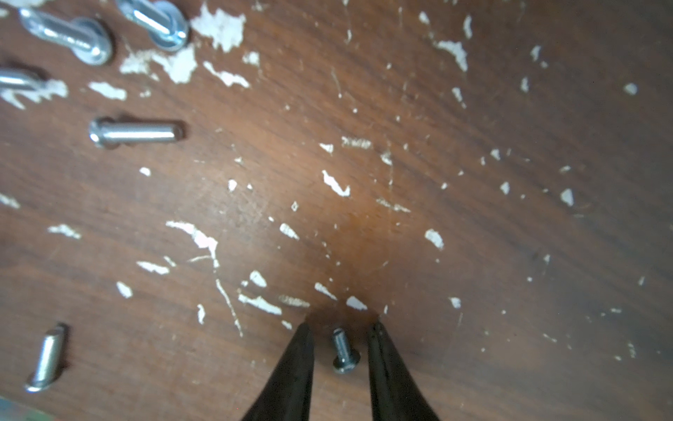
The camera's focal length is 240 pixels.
Question: Exercise: find the lateral displacement from the fingertips to the screw at <82, 35>.
Answer: Left 7.4cm.

Question: Quick check: fingertips to the screw at <82, 35>, along the approach axis, how far?
Answer: Roughly 1.7cm.

Question: Up-down offset from the TCP line to the screw at <82, 35>, per the wrist camera?
Answer: Up 9.8cm.

